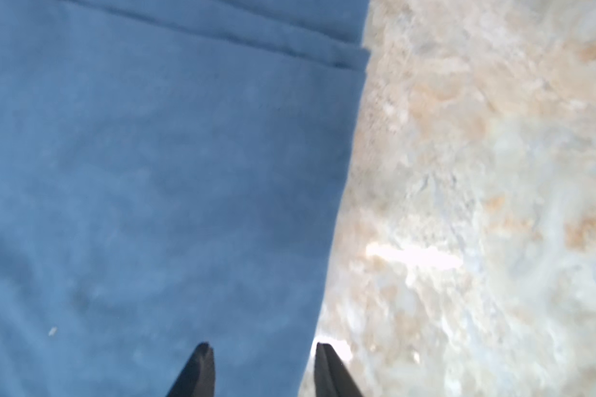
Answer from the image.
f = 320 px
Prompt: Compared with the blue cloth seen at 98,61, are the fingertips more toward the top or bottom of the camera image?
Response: bottom

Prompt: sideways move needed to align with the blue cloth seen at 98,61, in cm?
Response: left by 7.3 cm

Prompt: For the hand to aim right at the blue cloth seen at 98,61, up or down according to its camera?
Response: up

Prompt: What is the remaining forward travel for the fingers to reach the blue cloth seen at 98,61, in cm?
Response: approx. 7.5 cm

